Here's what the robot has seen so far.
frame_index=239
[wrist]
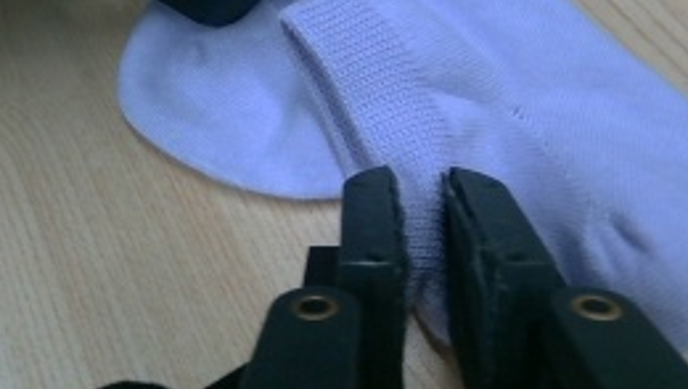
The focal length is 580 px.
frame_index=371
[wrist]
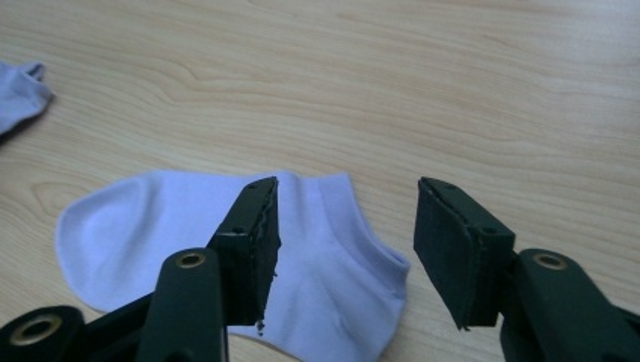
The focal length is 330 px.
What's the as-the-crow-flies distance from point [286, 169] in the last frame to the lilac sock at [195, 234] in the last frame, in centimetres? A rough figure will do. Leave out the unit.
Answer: 6
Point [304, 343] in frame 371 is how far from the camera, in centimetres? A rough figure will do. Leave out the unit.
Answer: 14
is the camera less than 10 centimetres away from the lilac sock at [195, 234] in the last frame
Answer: No.
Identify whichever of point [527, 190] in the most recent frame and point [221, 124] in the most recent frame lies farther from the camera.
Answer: point [221, 124] in the most recent frame
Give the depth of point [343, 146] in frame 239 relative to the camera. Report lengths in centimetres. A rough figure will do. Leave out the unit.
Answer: 10
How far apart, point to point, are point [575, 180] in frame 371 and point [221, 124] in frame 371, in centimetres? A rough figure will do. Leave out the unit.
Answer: 21
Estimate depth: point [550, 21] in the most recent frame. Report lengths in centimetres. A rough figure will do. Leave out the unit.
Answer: 24
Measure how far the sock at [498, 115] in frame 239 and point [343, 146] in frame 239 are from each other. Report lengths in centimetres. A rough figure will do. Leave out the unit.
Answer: 3
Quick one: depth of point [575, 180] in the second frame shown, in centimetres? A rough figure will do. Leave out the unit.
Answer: 17
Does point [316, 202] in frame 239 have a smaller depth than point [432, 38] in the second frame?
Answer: Yes.
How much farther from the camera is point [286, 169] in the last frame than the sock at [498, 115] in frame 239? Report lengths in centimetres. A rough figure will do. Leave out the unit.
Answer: 9
